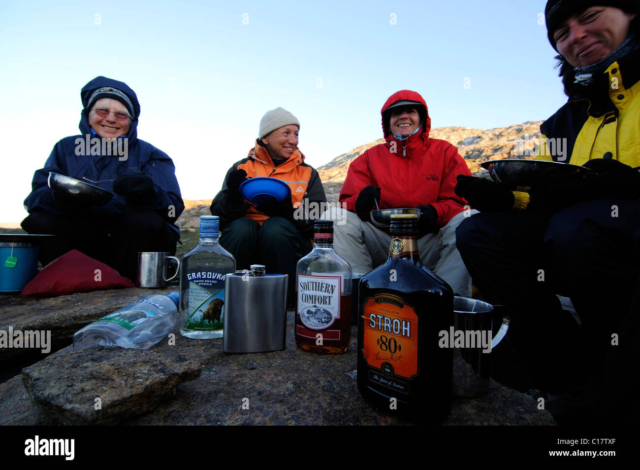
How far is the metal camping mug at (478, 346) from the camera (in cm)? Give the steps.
Endpoints: (481, 300), (473, 397)
Physical size ≈ 11.3 cm
Apparent size = √((481 − 473)² + (397 − 300)²) = 97 px
Focal length ≈ 290 px
Depth = focal length × physical size / apparent size = 290 × 11.3 / 97 = 33.8 cm
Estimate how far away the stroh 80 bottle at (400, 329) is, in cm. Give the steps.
Endpoints: (406, 213), (404, 415)
Physical size ≈ 20.3 cm
Apparent size = √((406 − 404)² + (415 − 213)²) = 202 px
Depth = focal length × physical size / apparent size = 290 × 20.3 / 202 = 29.1 cm
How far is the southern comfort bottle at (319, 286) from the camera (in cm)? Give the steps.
Endpoints: (325, 220), (322, 353)
Physical size ≈ 20.3 cm
Apparent size = √((325 − 322)² + (353 − 220)²) = 133 px
Depth = focal length × physical size / apparent size = 290 × 20.3 / 133 = 44.3 cm
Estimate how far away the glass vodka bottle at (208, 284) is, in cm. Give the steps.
Endpoints: (208, 215), (206, 339)
Physical size ≈ 21.6 cm
Apparent size = √((208 − 206)² + (339 − 215)²) = 124 px
Depth = focal length × physical size / apparent size = 290 × 21.6 / 124 = 50.5 cm
